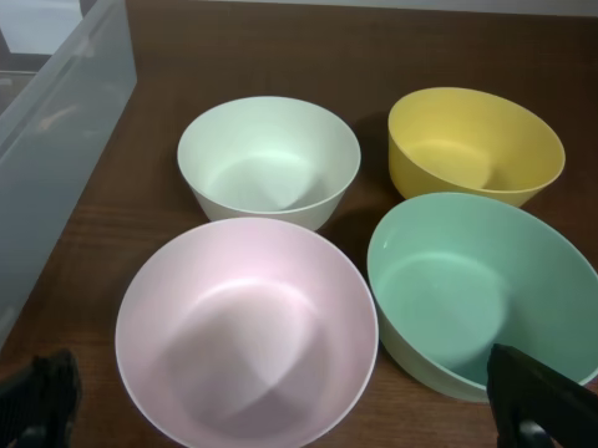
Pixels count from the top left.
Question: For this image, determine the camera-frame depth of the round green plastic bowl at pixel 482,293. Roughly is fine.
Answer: Somewhere near 26 cm.

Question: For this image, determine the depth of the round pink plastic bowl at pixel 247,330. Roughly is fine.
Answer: Somewhere near 23 cm.

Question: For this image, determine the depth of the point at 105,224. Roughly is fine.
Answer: Somewhere near 27 cm.

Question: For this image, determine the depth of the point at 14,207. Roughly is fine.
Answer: Somewhere near 20 cm.

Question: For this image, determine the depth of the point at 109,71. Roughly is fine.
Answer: Somewhere near 30 cm.

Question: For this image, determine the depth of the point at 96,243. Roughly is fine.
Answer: Somewhere near 26 cm.

